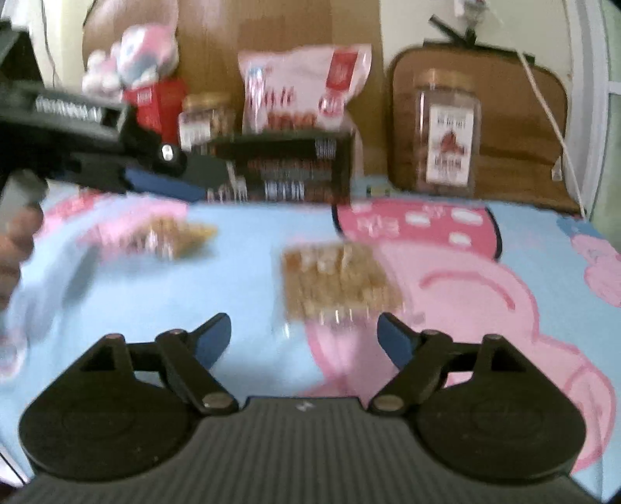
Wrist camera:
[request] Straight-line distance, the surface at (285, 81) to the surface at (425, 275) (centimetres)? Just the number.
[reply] 39.0
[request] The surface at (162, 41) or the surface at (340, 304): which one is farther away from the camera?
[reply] surface at (162, 41)
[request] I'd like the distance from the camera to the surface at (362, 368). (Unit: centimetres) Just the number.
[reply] 14.2
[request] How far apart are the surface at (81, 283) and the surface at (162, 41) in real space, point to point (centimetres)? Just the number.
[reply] 47.9
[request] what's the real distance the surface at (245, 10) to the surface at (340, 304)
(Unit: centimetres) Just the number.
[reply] 56.3
